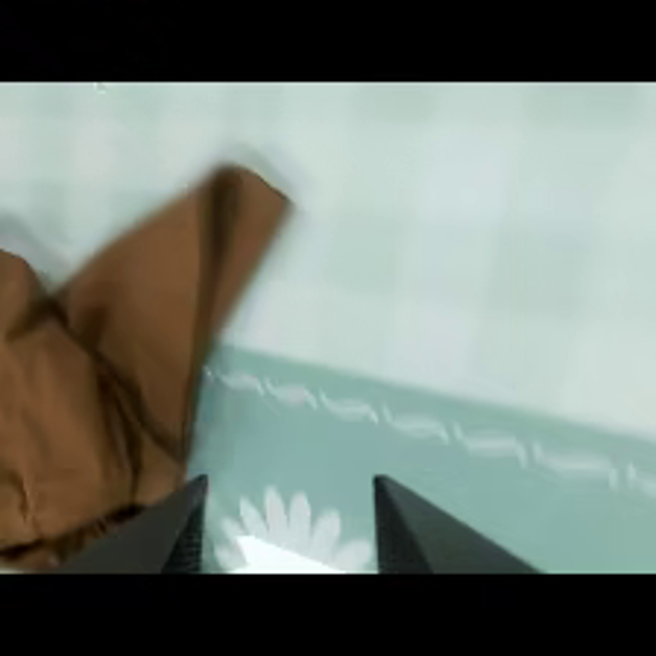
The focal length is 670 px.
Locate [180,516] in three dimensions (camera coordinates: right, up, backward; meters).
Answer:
(-0.025, -0.037, -0.162)

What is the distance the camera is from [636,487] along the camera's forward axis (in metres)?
0.254

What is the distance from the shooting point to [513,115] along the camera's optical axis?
26.2 centimetres

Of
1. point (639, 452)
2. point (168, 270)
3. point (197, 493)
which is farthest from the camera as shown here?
point (168, 270)

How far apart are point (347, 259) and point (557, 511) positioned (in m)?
0.142

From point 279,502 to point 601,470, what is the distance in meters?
0.164

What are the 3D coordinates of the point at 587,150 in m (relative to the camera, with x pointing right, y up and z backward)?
(0.111, 0.079, -0.248)

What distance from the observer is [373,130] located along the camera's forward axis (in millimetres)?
297

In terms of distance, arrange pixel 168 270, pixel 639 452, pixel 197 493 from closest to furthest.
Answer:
pixel 197 493 → pixel 639 452 → pixel 168 270

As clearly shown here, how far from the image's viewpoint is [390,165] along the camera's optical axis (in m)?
0.294

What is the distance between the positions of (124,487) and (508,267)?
0.226m

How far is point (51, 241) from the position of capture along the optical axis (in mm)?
446

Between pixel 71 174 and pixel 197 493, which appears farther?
pixel 71 174

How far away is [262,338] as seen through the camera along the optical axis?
1.152 feet

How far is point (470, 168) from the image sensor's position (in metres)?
0.274

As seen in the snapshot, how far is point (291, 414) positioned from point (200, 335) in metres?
0.064

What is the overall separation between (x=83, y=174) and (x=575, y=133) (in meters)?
0.285

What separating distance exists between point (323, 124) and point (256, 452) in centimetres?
17.2

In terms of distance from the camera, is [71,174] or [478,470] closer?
[478,470]

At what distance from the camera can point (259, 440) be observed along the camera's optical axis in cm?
36.4

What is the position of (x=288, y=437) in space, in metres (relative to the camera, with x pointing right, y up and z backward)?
(0.002, -0.038, -0.351)

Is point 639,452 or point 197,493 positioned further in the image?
point 639,452

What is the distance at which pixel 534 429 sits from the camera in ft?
0.899
